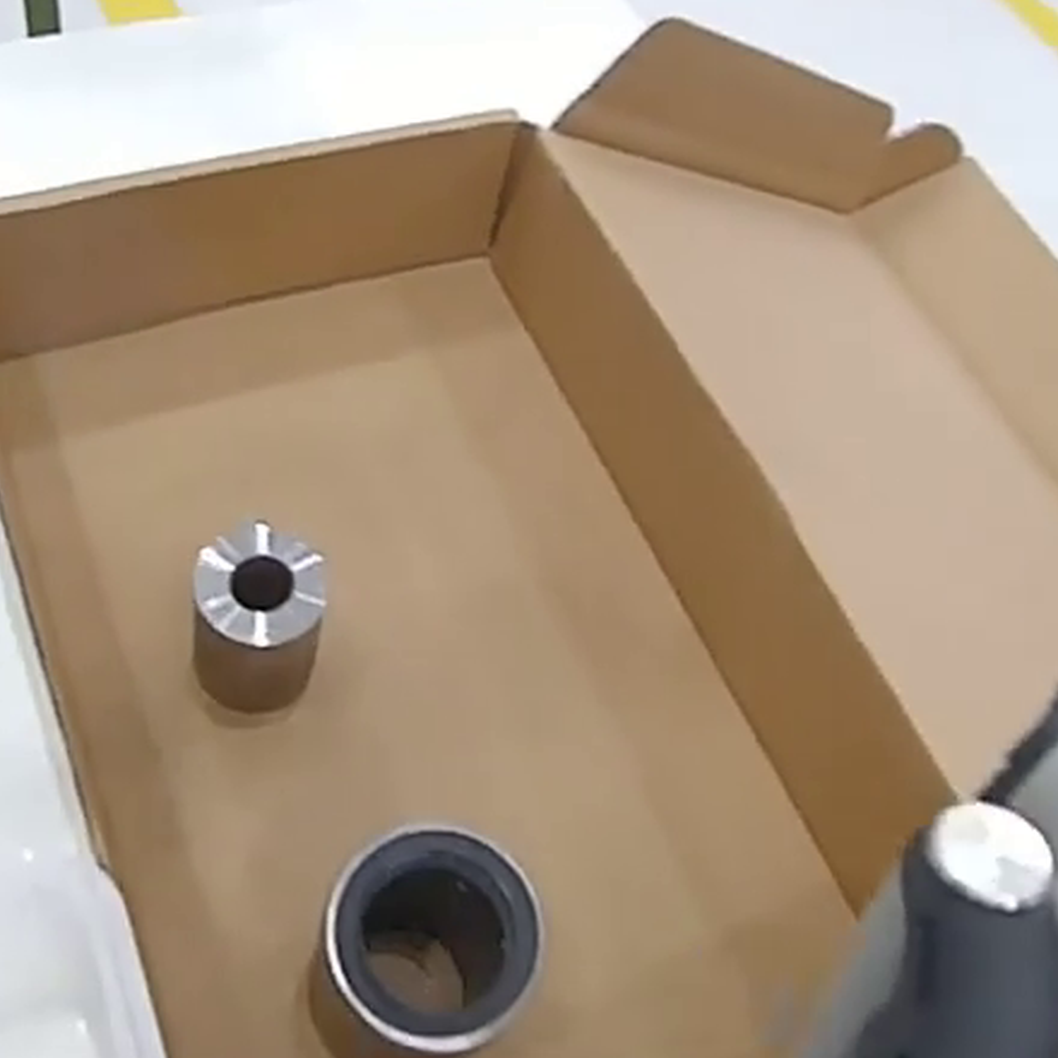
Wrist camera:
### The short metal cylinder at (256, 587) width? (in cm) Return JSON.
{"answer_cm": 3.5}

### What is the longest measurement of the short metal cylinder at (256, 587)? (in cm) Return JSON.
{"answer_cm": 5.8}

### Quick one: depth of the short metal cylinder at (256, 587)? (in cm) Return JSON.
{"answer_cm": 33.0}

